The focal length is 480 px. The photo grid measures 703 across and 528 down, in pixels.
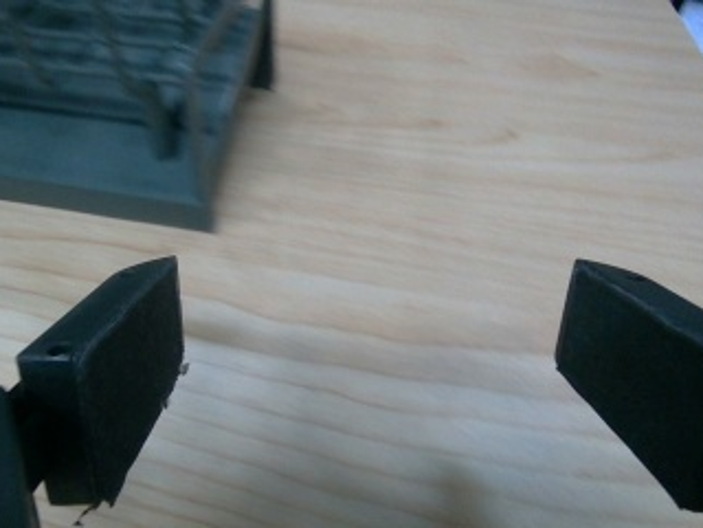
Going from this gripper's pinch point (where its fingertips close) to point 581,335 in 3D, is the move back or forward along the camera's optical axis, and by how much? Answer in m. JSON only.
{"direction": "back", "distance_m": 0.023}

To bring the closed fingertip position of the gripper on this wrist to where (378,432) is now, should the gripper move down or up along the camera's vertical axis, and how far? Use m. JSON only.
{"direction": "down", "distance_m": 0.037}

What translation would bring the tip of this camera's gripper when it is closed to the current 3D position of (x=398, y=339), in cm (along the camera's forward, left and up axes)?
(3.0, -1.2, -1.6)

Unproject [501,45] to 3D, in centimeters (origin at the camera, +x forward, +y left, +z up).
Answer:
(26.0, -8.0, 11.7)

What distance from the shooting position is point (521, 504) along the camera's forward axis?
117 mm

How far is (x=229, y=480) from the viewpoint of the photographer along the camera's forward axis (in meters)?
0.114

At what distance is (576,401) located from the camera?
0.443 feet

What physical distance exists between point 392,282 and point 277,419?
0.056 metres

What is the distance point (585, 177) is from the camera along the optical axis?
19.5 centimetres

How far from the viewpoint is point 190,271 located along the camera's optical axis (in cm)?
15.2

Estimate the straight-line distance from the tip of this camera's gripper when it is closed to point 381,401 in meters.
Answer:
0.036

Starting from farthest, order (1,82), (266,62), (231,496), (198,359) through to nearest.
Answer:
1. (266,62)
2. (1,82)
3. (198,359)
4. (231,496)

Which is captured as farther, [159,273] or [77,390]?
[159,273]

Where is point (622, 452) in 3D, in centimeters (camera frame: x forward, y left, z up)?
(12.7, -7.0, -4.9)

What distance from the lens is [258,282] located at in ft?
0.496

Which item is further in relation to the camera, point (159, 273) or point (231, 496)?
point (231, 496)

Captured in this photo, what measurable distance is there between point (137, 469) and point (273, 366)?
4.2 centimetres

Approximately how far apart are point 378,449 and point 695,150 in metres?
0.190

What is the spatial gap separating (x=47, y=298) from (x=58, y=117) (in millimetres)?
68

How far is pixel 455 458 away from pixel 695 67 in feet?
0.831

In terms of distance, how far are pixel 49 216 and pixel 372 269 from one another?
0.115 m

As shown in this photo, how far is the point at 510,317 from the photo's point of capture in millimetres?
150

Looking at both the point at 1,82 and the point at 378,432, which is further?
the point at 1,82

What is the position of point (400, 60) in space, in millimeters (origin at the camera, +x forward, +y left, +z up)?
(243, -25, 103)

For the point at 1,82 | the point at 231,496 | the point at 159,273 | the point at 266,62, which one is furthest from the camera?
the point at 266,62

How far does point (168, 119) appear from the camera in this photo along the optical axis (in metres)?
0.154

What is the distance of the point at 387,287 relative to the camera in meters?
0.154
